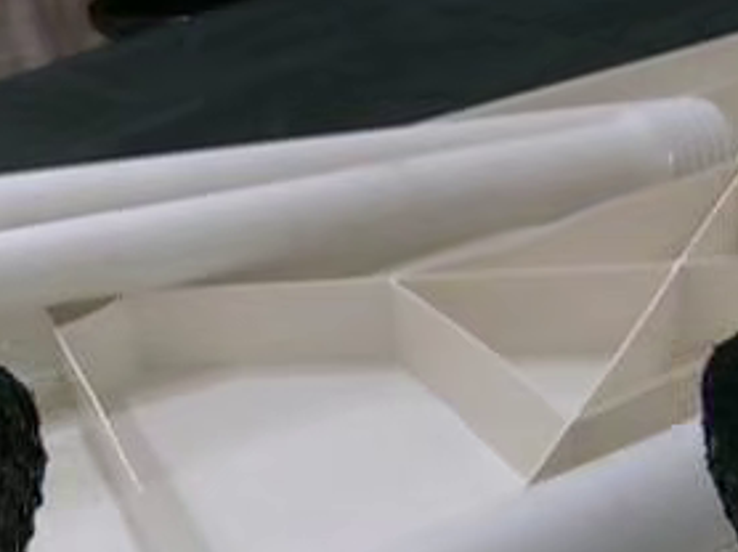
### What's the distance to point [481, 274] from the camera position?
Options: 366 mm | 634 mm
366 mm

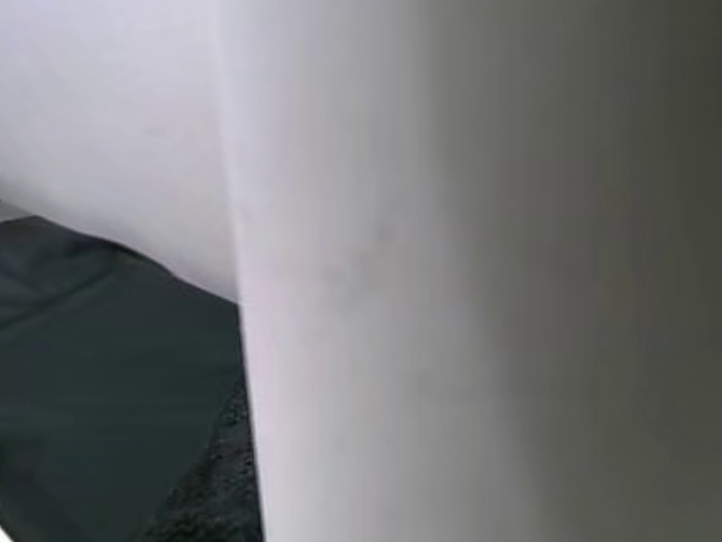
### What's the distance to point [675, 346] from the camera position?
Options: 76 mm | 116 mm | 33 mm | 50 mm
50 mm

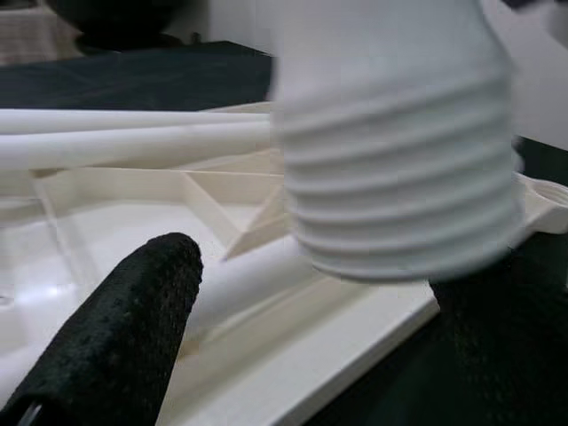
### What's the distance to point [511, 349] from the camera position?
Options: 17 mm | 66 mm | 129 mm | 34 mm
66 mm

